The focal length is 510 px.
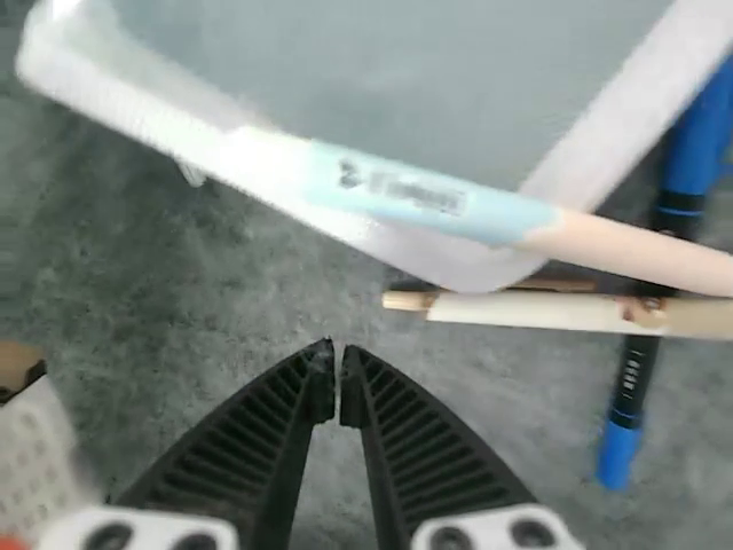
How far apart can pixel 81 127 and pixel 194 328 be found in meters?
0.07

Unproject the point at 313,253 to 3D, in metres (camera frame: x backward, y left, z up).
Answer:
(-0.158, 0.019, 0.007)

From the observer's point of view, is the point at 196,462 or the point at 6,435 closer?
the point at 196,462

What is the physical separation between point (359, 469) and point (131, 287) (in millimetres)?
101

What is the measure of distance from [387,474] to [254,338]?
0.09 meters

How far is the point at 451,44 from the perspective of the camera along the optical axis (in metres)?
0.14

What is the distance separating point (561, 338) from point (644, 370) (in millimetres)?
27

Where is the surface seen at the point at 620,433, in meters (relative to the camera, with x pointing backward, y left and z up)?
(-0.170, -0.080, -0.052)

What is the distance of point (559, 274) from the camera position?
0.15 metres

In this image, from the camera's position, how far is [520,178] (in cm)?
14.6

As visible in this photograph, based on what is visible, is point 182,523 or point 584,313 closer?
point 182,523

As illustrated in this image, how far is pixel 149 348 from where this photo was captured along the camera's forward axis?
0.17m

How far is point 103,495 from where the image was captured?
7.72 inches

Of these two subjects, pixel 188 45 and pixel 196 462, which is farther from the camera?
pixel 188 45

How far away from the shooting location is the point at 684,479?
0.600ft

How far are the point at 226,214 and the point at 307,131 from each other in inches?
1.39

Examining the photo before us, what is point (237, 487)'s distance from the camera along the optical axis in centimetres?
8.5

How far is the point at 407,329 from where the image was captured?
16.6 cm

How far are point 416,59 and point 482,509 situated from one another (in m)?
0.11

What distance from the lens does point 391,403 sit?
106 millimetres

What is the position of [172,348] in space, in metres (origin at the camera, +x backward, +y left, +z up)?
(-0.172, 0.068, -0.024)
